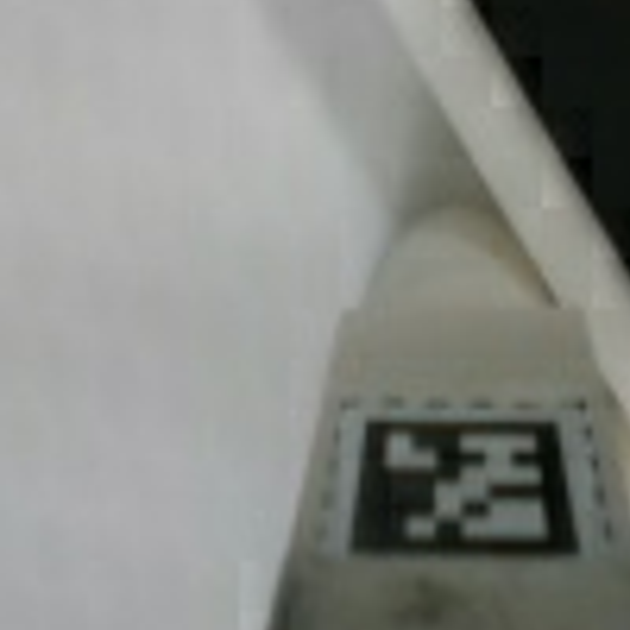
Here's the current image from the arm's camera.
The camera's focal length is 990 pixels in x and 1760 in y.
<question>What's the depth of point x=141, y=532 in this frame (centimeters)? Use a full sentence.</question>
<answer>From the viewpoint of this photo, point x=141, y=532 is 16.9 cm away.</answer>
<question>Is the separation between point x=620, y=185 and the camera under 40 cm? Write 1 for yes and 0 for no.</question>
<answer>1</answer>
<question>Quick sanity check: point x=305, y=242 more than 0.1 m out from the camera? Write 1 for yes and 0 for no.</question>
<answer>1</answer>
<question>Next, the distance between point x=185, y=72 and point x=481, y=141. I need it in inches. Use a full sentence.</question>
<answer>The real-world distance between point x=185, y=72 and point x=481, y=141 is approximately 2.0 in.</answer>
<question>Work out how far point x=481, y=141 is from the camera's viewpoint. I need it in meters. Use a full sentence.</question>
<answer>Point x=481, y=141 has a depth from the camera of 0.129 m.</answer>
